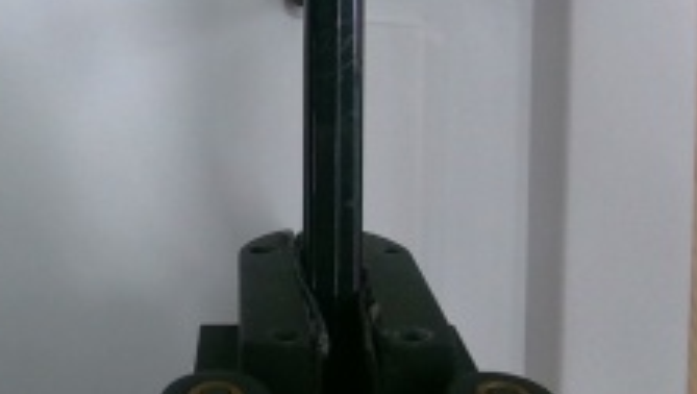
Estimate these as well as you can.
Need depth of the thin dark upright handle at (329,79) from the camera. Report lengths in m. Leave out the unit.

0.087

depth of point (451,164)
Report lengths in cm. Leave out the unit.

16.9

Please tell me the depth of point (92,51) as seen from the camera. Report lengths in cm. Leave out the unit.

14.2

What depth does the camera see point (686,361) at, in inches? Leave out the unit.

7.5

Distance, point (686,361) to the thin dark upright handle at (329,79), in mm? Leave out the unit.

151

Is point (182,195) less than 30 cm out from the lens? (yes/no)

yes

